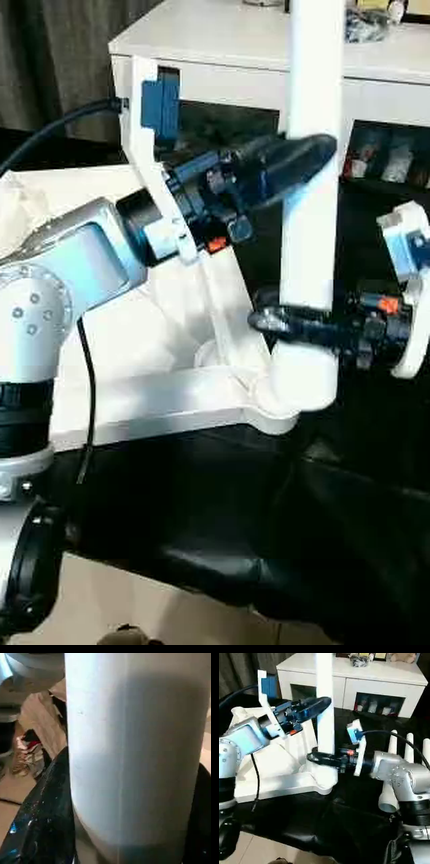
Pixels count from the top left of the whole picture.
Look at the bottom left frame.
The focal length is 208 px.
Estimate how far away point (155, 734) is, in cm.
5.2
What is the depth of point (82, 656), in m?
0.051
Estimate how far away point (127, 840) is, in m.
0.064
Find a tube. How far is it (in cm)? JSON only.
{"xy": [139, 743], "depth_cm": 5.3}
